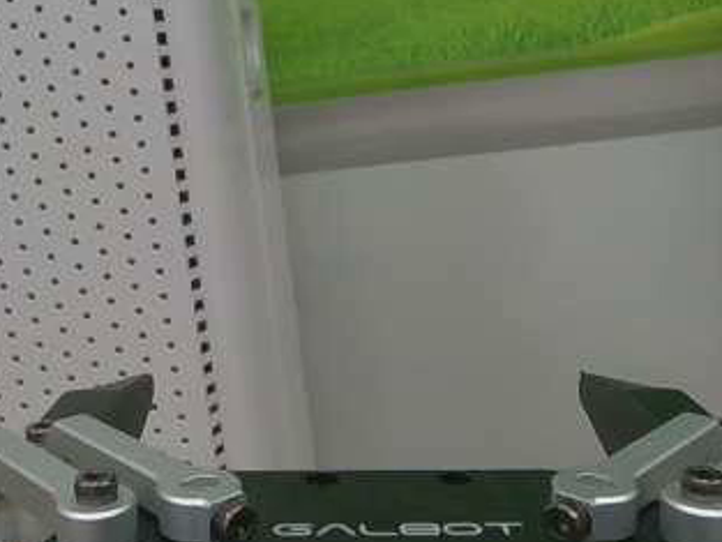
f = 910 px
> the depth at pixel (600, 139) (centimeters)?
I'd say 105.8 cm.
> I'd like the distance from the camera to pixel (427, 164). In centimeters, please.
About 107.3 cm.
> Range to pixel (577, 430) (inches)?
Pixel (577, 430) sits about 45.4 in away.
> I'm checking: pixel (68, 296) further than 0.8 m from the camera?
No
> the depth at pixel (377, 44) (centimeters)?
It's roughly 103.8 cm from the lens.
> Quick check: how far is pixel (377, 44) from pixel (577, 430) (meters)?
Just about 0.530 m.
